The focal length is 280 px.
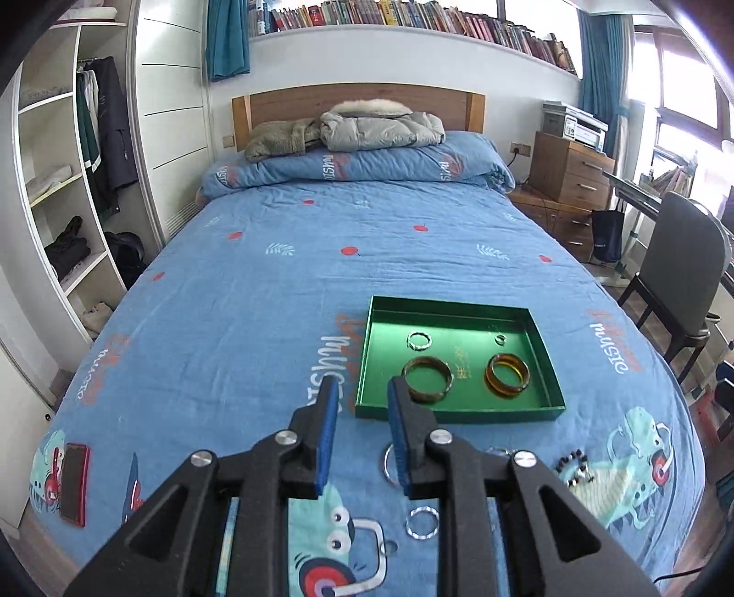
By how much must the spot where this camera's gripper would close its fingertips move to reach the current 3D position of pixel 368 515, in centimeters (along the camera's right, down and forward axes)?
(0.6, 19.9, 12.9)

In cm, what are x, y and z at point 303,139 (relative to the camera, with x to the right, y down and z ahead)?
(-27.8, -77.9, 110.9)

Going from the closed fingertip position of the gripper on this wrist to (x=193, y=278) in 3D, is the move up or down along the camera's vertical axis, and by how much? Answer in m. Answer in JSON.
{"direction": "up", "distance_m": 0.112}

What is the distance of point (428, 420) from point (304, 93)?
1829 millimetres

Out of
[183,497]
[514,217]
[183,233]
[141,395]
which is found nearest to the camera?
[183,497]

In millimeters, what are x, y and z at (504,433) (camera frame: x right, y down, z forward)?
(192, 168, 321)

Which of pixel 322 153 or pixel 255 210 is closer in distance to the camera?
pixel 255 210

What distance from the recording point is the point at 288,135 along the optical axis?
109.8 cm

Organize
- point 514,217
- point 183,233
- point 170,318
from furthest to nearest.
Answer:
point 514,217
point 183,233
point 170,318

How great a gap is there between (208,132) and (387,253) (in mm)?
1681

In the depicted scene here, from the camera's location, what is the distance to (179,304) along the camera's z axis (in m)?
0.547

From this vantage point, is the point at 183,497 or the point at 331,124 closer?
the point at 183,497

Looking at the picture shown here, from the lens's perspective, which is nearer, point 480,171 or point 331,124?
point 331,124

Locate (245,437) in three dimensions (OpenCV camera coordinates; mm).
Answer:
(-158, 172, 326)

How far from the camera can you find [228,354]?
43.5cm

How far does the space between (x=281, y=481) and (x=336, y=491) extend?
271 mm

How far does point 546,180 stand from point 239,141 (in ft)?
6.701

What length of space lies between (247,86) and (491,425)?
2033 mm

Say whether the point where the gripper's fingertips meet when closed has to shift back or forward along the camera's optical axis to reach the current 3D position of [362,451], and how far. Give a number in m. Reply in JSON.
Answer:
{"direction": "forward", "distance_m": 0.188}

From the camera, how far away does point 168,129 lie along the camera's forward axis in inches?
39.49

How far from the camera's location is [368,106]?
1138 mm

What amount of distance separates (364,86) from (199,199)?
1.133 metres

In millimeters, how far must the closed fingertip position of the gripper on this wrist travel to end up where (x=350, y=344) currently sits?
322

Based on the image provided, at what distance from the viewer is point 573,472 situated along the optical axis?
0.847 ft

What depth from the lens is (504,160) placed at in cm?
160.9

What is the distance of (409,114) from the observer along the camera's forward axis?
1.222 m

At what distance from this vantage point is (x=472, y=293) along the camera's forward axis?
1.845ft
